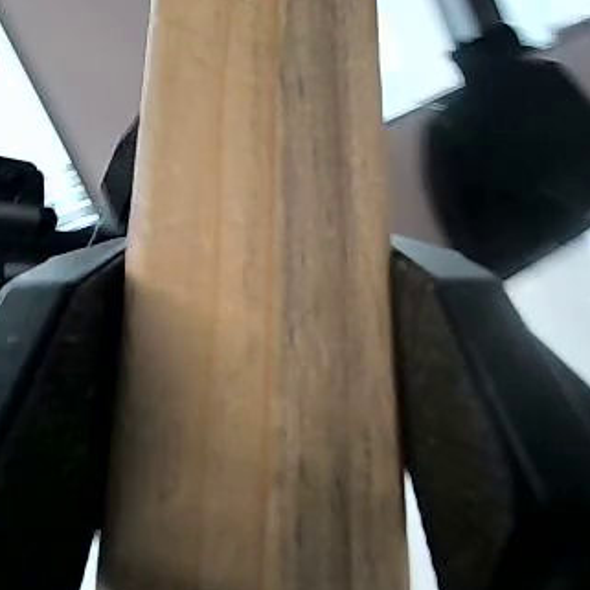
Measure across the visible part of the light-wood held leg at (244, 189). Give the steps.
True size ~ 3.9 cm
Endpoints: (135, 189), (385, 189)
Size in the image = 385 - 135 = 250 px
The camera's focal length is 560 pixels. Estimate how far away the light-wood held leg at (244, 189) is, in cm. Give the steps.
Depth = focal length * true size / size in the image = 560 * 3.9 / 250 = 8.7 cm
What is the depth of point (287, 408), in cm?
7.3
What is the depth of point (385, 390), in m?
0.08
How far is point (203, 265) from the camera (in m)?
0.08
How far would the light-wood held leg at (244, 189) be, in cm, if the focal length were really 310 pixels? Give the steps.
Depth = focal length * true size / size in the image = 310 * 3.9 / 250 = 4.8 cm
